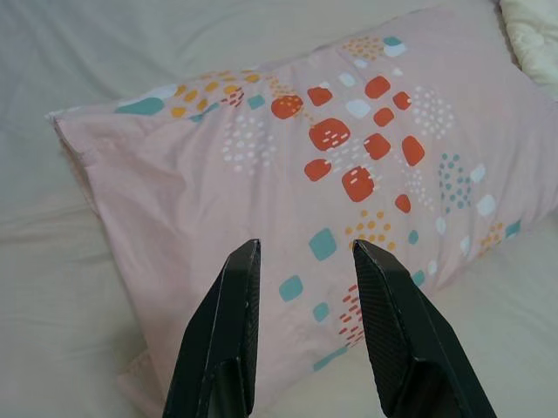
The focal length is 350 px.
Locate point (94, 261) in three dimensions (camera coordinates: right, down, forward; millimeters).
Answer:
(-220, 68, 421)

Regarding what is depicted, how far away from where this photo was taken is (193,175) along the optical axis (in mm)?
338

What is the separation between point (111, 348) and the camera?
375 mm

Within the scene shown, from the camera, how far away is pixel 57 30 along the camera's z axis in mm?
614

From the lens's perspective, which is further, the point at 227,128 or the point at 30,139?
the point at 30,139

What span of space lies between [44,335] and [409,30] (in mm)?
591

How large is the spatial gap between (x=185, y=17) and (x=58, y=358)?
59.8 cm

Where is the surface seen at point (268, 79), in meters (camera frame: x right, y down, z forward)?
(-0.012, -0.141, 0.398)

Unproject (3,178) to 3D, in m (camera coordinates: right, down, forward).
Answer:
(-0.363, -0.035, 0.463)

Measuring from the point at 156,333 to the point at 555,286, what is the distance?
0.49 m

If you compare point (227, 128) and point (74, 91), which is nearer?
point (227, 128)

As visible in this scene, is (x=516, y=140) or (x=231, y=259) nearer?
(x=231, y=259)

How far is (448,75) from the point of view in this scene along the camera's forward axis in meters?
0.45

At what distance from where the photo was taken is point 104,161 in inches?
13.63

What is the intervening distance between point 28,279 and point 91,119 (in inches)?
8.02

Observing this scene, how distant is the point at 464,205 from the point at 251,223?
244mm

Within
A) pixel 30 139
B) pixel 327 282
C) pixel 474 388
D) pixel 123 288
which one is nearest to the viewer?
pixel 474 388

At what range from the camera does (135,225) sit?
33.0 cm

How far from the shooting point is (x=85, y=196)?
1.502 feet

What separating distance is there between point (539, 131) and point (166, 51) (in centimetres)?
58.5

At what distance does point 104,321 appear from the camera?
387 millimetres

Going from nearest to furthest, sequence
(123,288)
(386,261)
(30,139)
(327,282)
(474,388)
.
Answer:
(474,388) → (386,261) → (327,282) → (123,288) → (30,139)

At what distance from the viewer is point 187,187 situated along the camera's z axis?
33.3 centimetres
